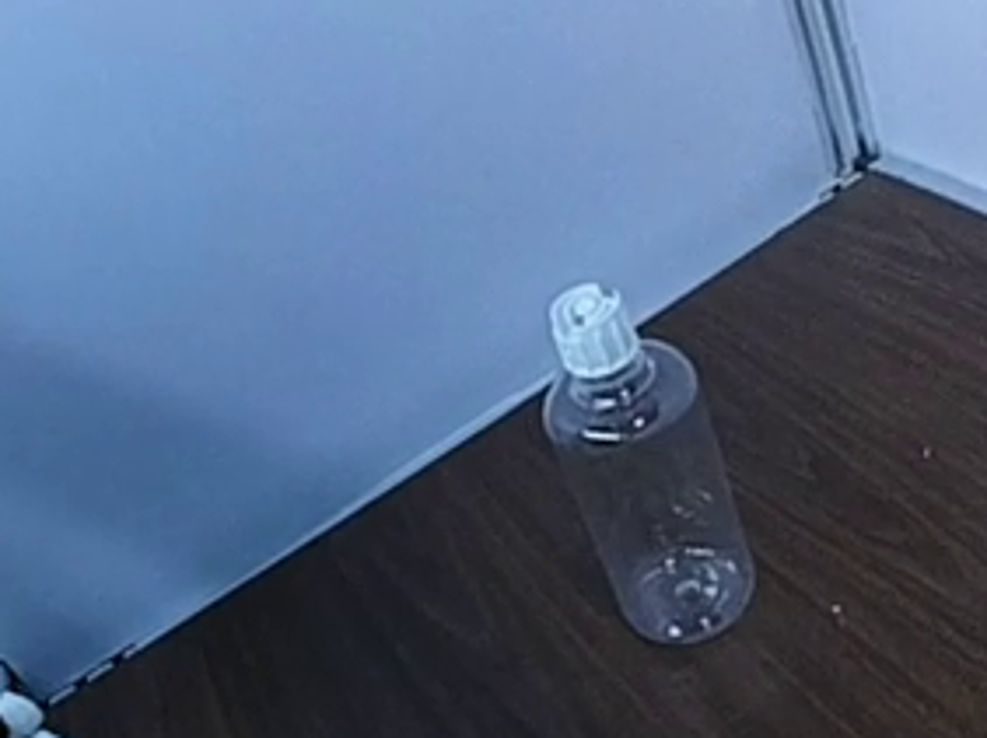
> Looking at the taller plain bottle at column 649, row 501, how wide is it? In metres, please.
About 0.069 m across.
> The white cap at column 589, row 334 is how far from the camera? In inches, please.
I'd say 18.3 in.
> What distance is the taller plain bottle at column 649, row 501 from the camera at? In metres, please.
Approximately 0.495 m.
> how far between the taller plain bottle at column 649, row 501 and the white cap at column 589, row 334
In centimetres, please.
They're about 8.3 cm apart.
